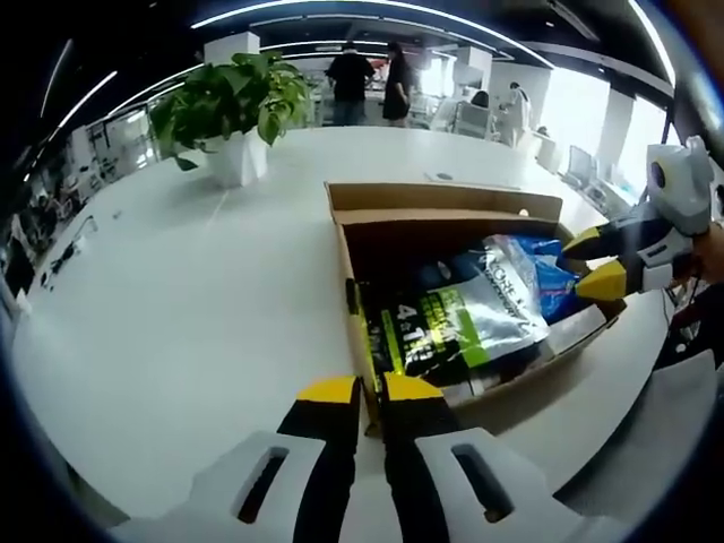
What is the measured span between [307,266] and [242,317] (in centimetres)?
10.1

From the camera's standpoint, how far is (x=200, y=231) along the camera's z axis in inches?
12.99

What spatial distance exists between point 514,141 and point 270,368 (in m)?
4.050

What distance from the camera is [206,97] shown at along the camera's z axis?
256mm

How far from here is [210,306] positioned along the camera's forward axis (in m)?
0.232

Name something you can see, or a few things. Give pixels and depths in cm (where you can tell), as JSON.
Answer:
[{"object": "blue soft pack", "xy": [554, 272], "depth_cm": 18.5}, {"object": "white table", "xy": [170, 283], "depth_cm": 24.7}, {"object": "open shoe box", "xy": [453, 210]}]

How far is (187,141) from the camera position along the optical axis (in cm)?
31.4

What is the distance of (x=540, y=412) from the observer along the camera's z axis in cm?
16.1

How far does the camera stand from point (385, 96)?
2195 millimetres

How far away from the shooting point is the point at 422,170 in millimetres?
544

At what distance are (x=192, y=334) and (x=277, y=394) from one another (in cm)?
12.4

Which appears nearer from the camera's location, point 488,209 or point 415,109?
point 488,209

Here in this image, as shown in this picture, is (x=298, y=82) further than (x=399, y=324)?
Yes

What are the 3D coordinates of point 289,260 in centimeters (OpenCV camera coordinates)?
(-10.4, -1.1, 29.2)

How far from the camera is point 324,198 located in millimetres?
411

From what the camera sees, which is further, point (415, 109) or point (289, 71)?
point (415, 109)

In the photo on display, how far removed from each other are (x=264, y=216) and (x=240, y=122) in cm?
20.3

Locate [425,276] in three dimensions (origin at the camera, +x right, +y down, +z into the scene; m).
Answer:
(0.052, 0.006, 0.220)
